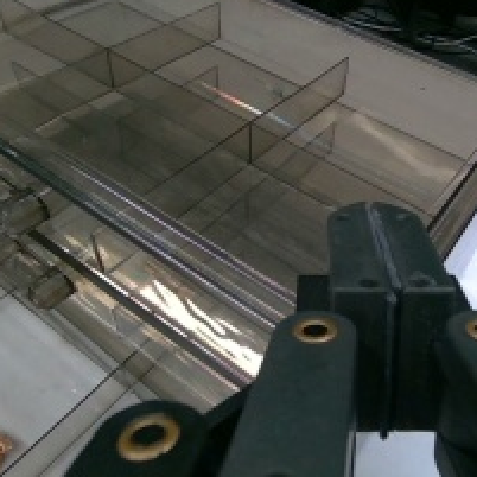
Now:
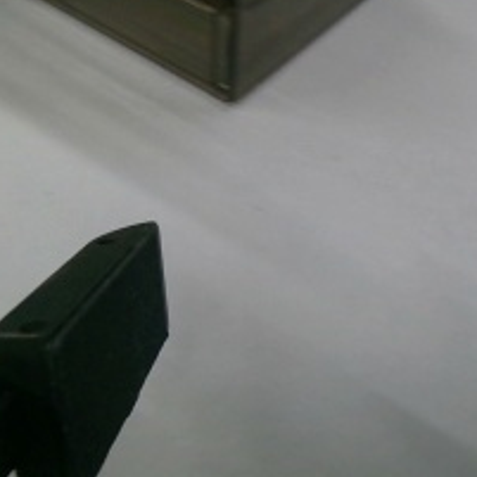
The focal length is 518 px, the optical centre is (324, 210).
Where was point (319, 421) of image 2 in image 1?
out of view
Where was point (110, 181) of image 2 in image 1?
out of view
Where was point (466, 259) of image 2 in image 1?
out of view
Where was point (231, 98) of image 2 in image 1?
out of view
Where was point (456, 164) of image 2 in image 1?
out of view
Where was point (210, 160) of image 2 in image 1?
out of view
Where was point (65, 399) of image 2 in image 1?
on the gripper
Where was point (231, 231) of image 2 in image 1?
out of view
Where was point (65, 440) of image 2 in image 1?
on the gripper
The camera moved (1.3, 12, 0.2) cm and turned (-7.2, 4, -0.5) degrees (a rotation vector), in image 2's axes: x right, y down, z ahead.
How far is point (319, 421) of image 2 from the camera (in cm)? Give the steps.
Match in image 1: out of view, so can't triangulate
Depth ≈ 12.0 cm
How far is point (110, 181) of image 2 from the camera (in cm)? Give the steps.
Match in image 1: out of view, so can't triangulate
Depth ≈ 15.1 cm
